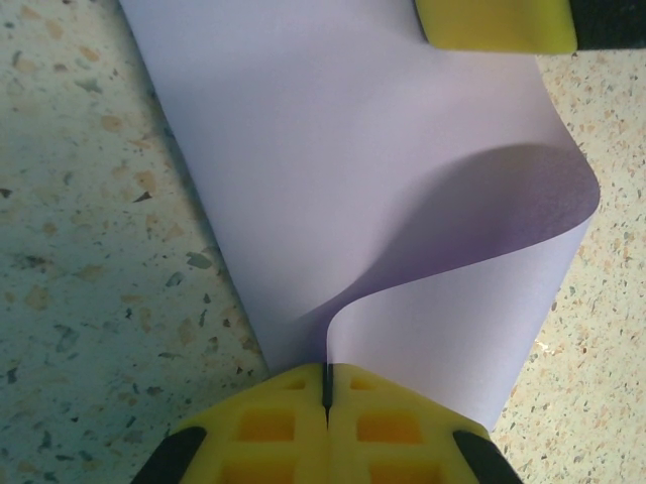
the depth at the paper @ (333, 182) in cm?
Answer:
9 centimetres
How far off is the surface at (436, 379) from whoever took this picture in cm?
Answer:
11 centimetres
Find the depth of the surface at (277, 84). Measure in cm.
Answer:
8 centimetres
Guess how far the surface at (66, 456) is from the lens. Measure in cm.
Answer:
7 centimetres
From the camera's point of view, is the surface at (80, 42) more than 3 centimetres away?
Answer:
yes
In this picture, how far from the camera is the surface at (369, 403) in cm?
Answer:
7 centimetres
